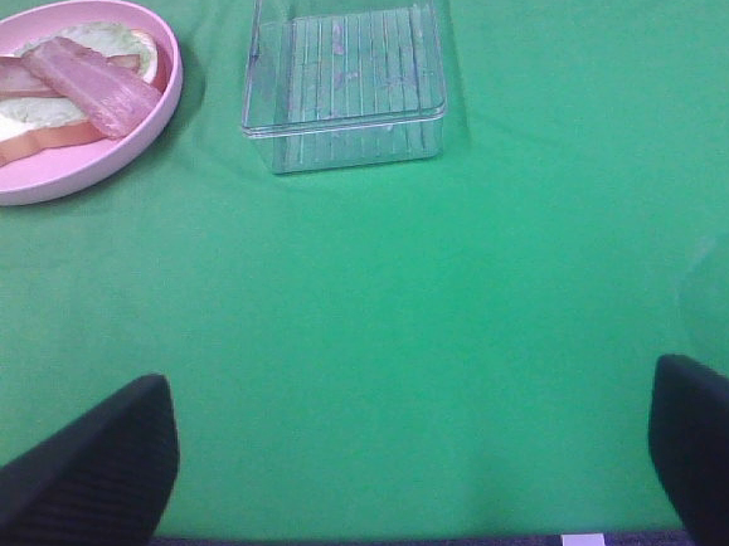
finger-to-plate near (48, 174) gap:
16 in
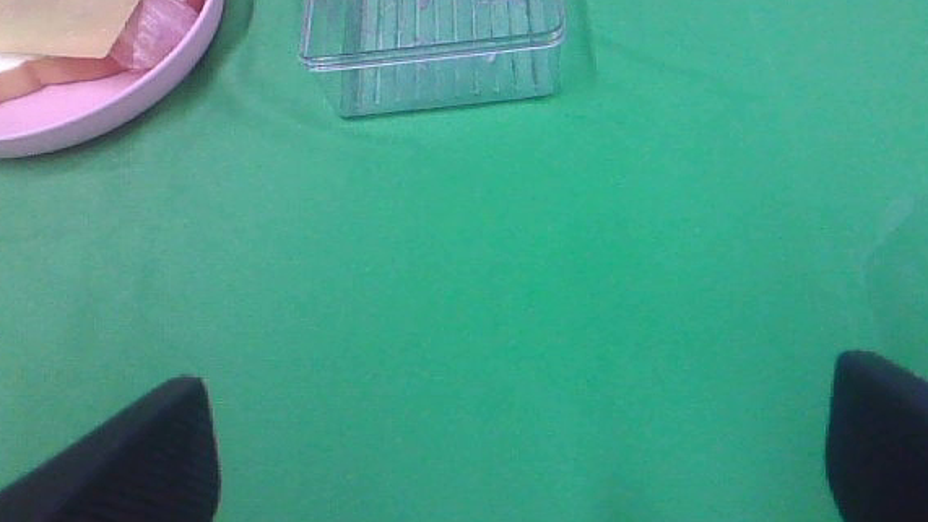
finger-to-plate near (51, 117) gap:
16 in
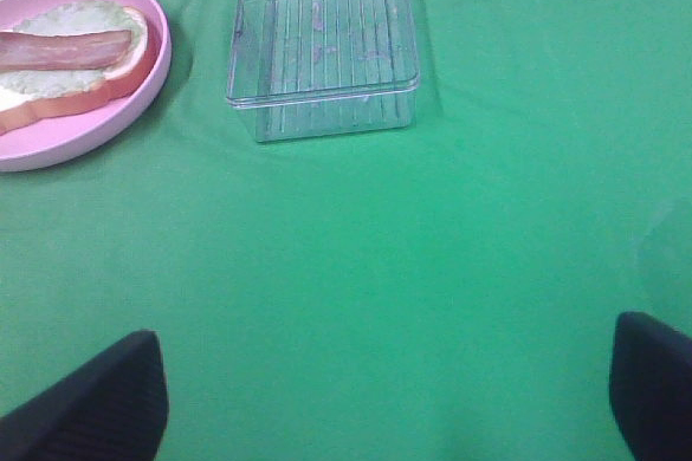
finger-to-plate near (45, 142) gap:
16 in
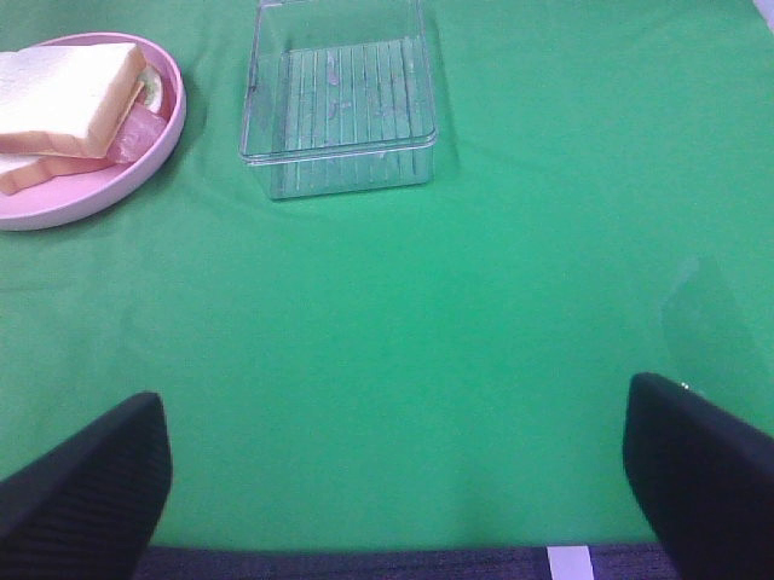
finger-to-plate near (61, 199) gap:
16 in
